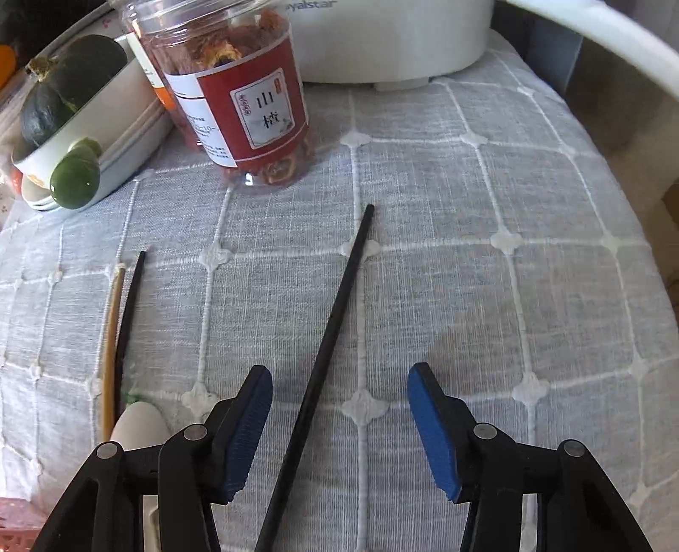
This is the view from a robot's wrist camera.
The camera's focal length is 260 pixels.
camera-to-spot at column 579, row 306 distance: 5 inches
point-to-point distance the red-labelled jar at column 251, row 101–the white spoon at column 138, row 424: 6 inches
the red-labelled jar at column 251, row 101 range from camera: 4 inches
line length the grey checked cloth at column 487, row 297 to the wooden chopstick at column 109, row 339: 8 inches
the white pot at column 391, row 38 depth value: 6 inches
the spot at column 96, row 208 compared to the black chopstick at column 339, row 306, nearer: The black chopstick at column 339, row 306
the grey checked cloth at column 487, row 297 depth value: 5 inches
